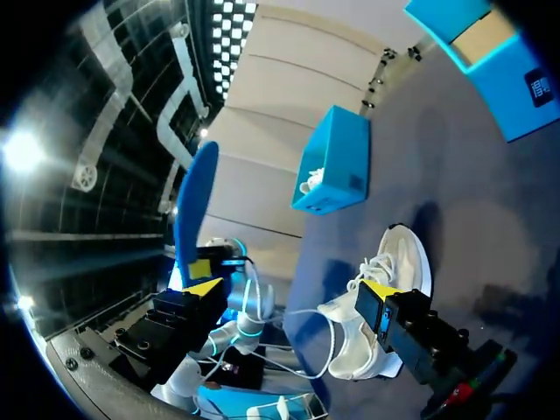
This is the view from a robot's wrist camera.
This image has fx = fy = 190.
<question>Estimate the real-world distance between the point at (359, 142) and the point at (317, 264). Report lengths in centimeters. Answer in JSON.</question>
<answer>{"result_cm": 49.1}</answer>
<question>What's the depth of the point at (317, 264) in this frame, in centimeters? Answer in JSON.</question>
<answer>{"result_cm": 72.9}</answer>
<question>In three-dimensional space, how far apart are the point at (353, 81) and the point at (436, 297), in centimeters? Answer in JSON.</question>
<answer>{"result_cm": 267.8}</answer>
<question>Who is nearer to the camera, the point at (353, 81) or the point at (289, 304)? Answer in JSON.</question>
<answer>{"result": "point at (289, 304)"}</answer>
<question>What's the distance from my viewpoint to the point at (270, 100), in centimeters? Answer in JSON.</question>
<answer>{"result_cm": 203.3}</answer>
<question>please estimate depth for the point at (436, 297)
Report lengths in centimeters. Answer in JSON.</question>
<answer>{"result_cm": 20.1}</answer>
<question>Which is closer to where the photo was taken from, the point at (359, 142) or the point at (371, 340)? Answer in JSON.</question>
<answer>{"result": "point at (371, 340)"}</answer>
